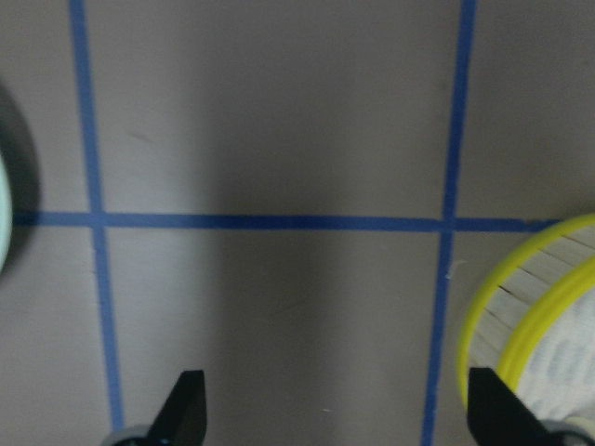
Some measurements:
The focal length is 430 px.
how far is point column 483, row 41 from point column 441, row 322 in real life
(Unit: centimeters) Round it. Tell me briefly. 20 cm
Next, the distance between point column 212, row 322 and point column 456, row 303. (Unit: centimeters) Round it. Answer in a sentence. That's roughly 18 cm.
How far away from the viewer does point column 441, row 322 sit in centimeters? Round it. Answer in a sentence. Its depth is about 32 cm.
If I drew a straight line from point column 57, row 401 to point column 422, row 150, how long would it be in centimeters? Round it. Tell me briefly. Just about 32 cm.
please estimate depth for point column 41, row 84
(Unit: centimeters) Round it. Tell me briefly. About 27 cm from the camera.
